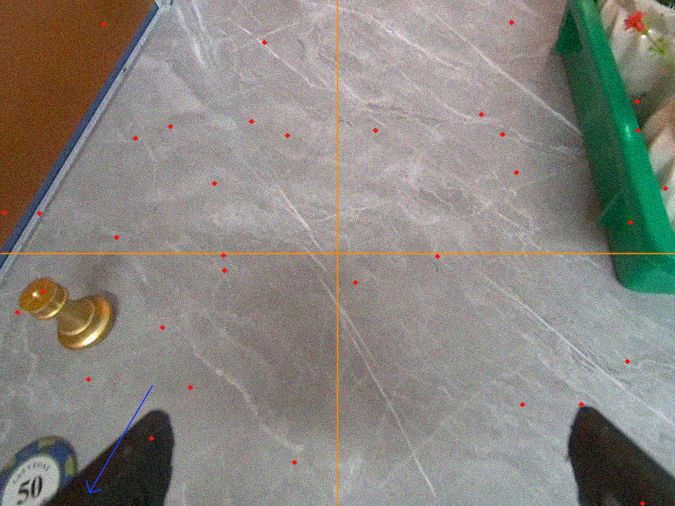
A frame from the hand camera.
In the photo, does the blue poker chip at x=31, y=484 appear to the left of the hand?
Yes
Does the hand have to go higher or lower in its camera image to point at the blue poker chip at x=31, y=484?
down
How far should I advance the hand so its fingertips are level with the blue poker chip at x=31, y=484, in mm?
56
